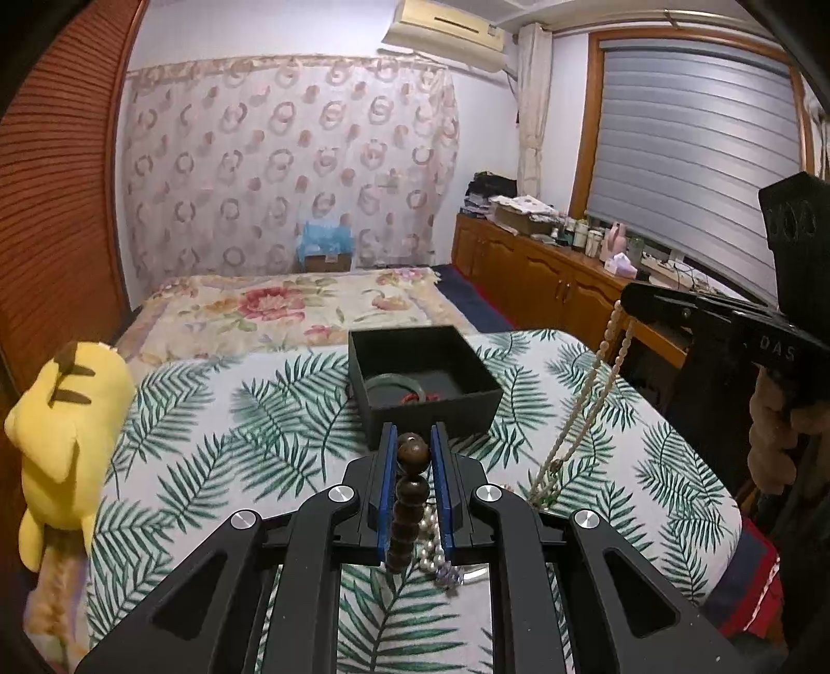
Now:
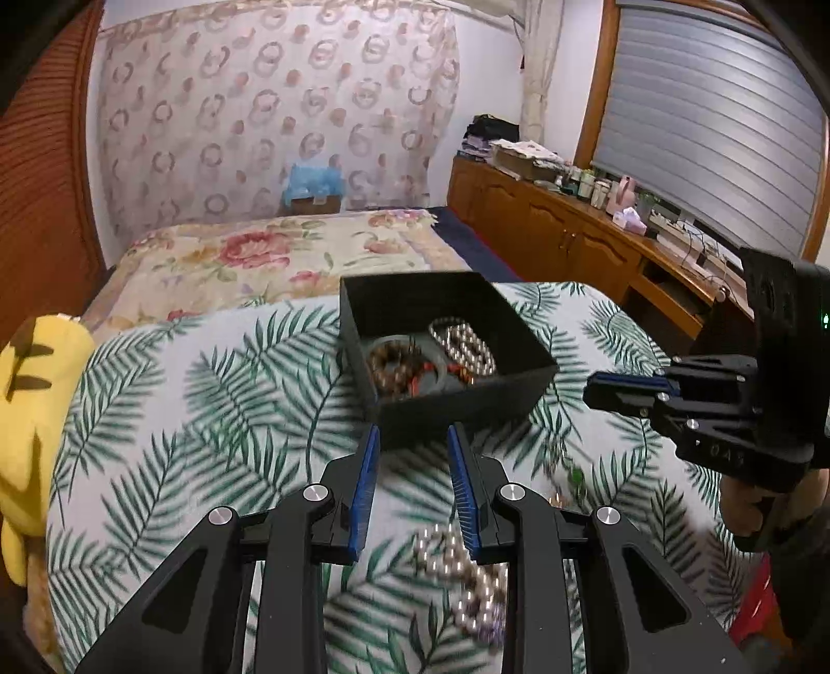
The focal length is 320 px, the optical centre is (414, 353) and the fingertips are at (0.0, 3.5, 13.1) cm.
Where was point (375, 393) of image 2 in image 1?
[372, 412]
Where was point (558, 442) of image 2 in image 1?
[511, 450]
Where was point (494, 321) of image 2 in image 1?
[463, 362]
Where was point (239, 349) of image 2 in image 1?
[272, 381]
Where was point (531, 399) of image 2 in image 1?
[486, 417]
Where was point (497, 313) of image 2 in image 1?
[465, 356]
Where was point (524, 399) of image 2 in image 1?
[479, 416]
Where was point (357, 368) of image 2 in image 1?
[359, 396]
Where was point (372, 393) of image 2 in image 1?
[370, 412]
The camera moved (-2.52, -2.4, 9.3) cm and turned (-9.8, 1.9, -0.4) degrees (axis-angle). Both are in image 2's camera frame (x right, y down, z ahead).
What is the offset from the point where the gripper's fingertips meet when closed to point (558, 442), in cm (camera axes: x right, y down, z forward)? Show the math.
In image 1: (511, 450)
Lens distortion: too large to triangulate
Estimated depth ≈ 22.4 cm
Right of the camera ≈ 11.2 cm
Down from the camera ≈ 7.0 cm
From the fingertips = (right, down, depth) − fingertips = (11.2, 7.0, 22.4) − (0.0, 3.5, 13.1) = (11.2, 3.5, 9.3) cm
If I closed now, would that point be between the fingertips? no
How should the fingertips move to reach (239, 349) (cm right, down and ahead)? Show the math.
In image 1: (272, 381)
Lens distortion: too large to triangulate
Estimated depth ≈ 24.6 cm
Right of the camera ≈ -15.1 cm
Down from the camera ≈ -0.3 cm
From the fingertips = (right, down, depth) − fingertips = (-15.1, -0.3, 24.6) − (0.0, 3.5, 13.1) = (-15.1, -3.8, 11.5) cm
If I closed now, would that point be between the fingertips? no
